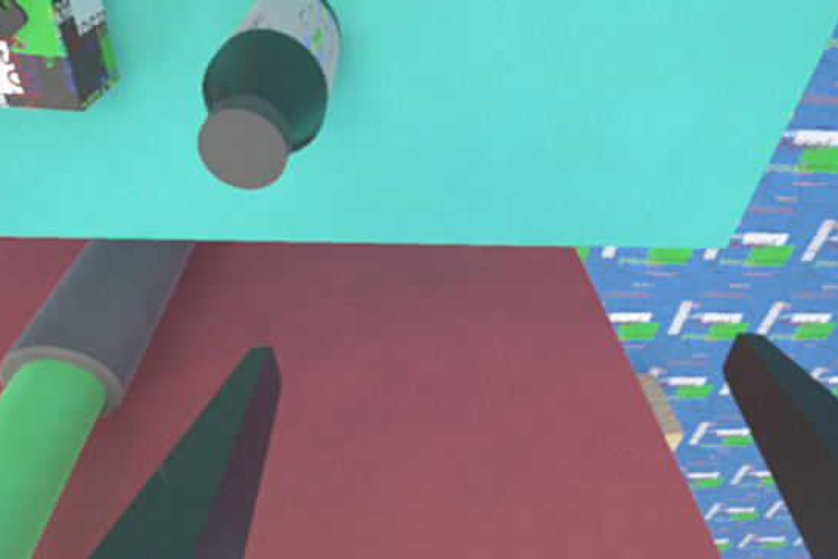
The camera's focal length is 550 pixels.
How far do the arm's fingertips sit from the bottle? Roughly is fine. 5 in.
The box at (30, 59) — left of the gripper or not? Write 1 for yes and 0 for no. 1
How much farther forward along the gripper's pointing direction is the box than the fingertips? Roughly is fine. 7 in.
What distance along the pointing axis separates the jaws from the point at (44, 93)? Roughly is fine. 7 in.
